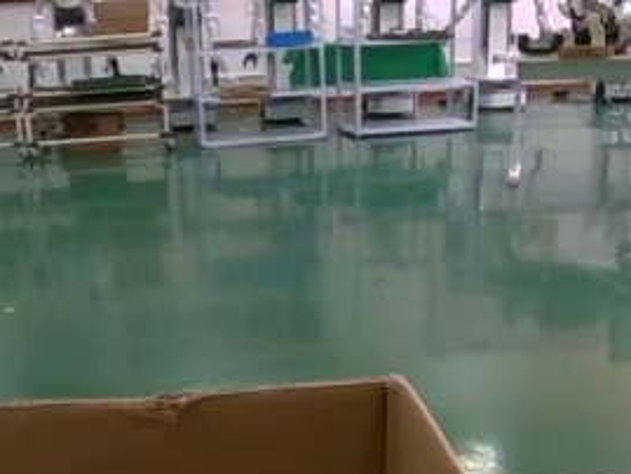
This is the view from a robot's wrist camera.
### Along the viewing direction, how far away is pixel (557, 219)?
approx. 14.4 ft

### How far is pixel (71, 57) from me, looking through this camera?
approx. 20.2 ft

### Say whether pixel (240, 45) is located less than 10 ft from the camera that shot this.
no

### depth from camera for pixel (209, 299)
approx. 11.2 ft

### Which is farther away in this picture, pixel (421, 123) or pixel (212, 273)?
pixel (421, 123)

